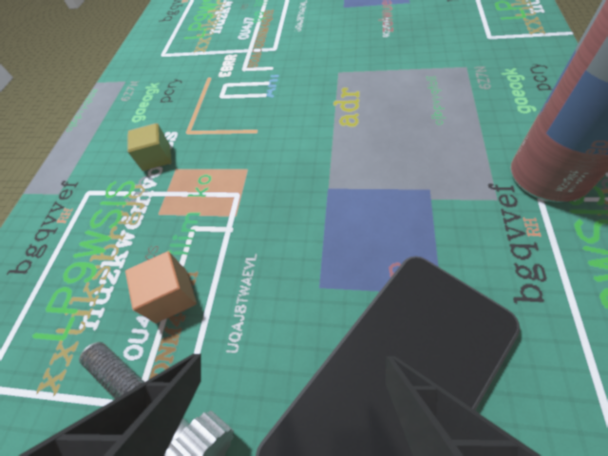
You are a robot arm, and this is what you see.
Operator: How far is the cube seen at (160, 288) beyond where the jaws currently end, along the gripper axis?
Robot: It's 9.4 cm.
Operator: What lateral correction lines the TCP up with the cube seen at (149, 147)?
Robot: Roughly 12.6 cm to the left.
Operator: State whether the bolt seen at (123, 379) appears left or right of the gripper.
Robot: Should be left.
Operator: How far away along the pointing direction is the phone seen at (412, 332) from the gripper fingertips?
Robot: Estimated 8.2 cm.
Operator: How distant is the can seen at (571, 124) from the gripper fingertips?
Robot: 20.4 cm, roughly.
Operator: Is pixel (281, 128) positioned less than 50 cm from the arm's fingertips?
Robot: yes
